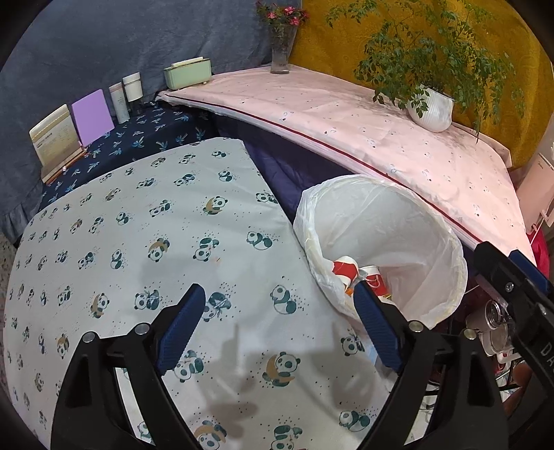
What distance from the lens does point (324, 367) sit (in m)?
0.161

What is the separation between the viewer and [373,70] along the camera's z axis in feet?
1.553

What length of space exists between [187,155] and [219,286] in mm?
296

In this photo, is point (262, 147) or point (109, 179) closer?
point (109, 179)

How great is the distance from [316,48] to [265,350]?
120.8 cm

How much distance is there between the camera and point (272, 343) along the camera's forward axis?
0.178 m

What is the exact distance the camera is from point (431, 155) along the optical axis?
382 millimetres

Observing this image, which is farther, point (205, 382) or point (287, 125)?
point (287, 125)

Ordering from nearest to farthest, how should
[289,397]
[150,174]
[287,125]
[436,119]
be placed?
1. [289,397]
2. [150,174]
3. [287,125]
4. [436,119]

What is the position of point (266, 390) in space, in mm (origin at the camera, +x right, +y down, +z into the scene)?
(-11, 148, 148)

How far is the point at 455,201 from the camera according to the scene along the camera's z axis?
27.1cm

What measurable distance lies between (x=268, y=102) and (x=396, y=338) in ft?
1.754

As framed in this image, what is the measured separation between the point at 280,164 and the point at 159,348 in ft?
2.244

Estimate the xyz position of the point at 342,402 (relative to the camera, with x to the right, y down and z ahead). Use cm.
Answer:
(5.9, 16.1, 13.7)

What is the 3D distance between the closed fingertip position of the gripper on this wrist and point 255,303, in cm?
8.8

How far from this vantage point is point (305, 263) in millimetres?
236

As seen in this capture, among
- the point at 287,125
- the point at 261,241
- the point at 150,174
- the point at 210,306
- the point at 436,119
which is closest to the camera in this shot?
the point at 210,306

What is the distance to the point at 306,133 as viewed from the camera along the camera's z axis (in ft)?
1.277

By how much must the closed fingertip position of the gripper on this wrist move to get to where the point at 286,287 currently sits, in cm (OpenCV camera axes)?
(0.9, 3.0, 8.4)

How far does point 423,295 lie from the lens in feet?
0.892

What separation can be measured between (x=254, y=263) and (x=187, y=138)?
64.7 cm

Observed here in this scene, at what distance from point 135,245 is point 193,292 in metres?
0.214

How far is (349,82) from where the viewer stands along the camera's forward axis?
82.5 cm

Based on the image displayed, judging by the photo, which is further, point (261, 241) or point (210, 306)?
point (261, 241)

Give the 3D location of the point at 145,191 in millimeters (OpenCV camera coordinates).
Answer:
(-229, -58, 315)

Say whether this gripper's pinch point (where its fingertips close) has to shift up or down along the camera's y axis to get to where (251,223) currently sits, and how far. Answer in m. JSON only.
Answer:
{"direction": "up", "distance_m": 0.037}

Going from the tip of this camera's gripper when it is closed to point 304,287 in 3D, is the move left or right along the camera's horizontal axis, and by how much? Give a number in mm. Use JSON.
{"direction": "right", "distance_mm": 28}
